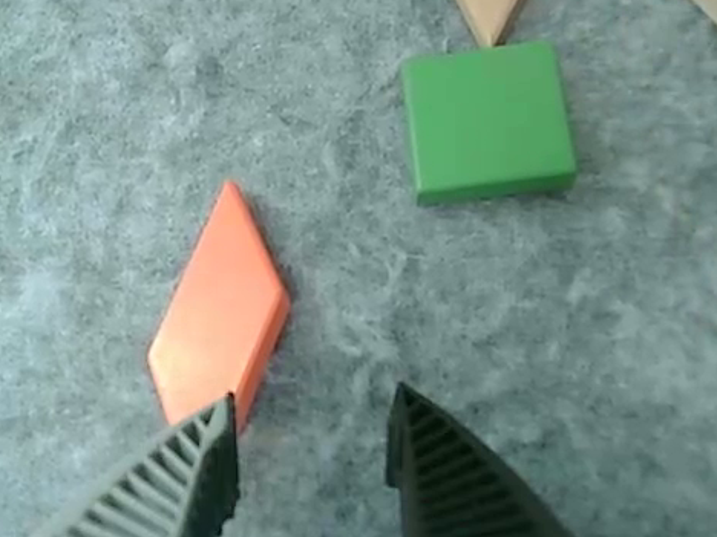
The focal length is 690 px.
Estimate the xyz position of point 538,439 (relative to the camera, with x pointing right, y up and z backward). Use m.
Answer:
(0.035, -0.034, -0.137)

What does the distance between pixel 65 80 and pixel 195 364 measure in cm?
8.6

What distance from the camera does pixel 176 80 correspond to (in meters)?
0.17

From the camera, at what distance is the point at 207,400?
0.446ft

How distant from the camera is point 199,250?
14.8 cm

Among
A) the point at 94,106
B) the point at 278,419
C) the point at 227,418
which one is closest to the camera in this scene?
the point at 227,418

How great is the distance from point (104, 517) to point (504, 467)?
57 millimetres

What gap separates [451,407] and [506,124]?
0.06 metres

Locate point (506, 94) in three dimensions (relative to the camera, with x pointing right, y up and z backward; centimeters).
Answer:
(3.1, 3.6, -15.0)

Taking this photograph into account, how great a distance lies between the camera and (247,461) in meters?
0.14

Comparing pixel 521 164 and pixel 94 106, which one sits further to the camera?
pixel 94 106

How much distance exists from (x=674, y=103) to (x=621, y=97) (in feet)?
0.04

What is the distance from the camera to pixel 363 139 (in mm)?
160

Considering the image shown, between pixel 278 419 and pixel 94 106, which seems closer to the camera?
pixel 278 419

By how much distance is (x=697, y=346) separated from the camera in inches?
5.53

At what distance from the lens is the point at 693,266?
0.476 ft

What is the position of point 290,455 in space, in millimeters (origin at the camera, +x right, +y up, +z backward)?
(-14, -39, -140)

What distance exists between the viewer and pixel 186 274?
0.480ft

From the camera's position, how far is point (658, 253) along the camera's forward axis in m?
0.15

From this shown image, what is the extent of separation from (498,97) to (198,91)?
71 millimetres

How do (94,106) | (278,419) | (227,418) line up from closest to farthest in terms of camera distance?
(227,418)
(278,419)
(94,106)

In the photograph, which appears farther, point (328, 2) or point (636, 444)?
point (328, 2)

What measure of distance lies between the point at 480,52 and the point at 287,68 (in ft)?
0.15
